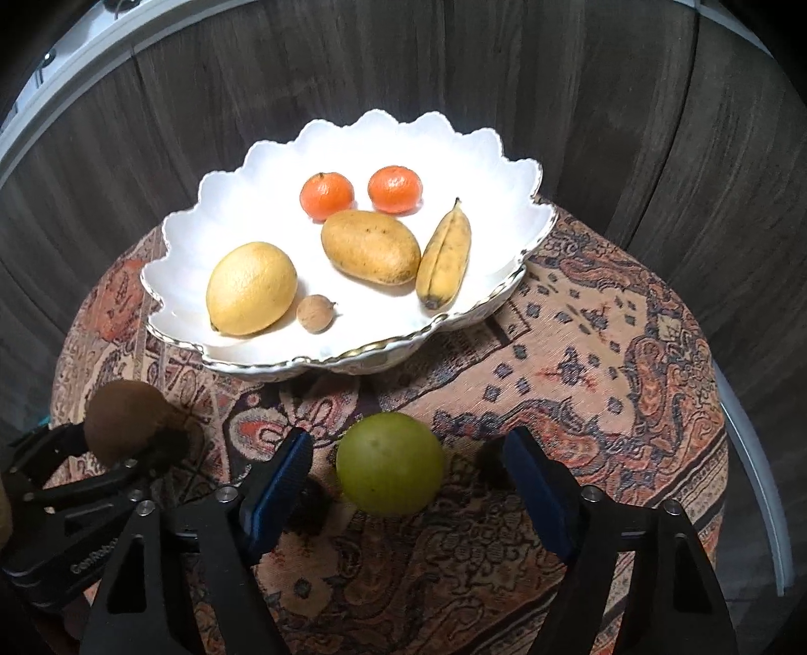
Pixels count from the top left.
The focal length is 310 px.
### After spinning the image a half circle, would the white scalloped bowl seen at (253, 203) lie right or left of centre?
right

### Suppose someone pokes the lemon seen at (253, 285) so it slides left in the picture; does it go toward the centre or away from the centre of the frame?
away from the centre

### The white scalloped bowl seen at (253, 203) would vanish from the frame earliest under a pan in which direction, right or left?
right

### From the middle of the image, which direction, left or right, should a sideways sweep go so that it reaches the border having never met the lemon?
right

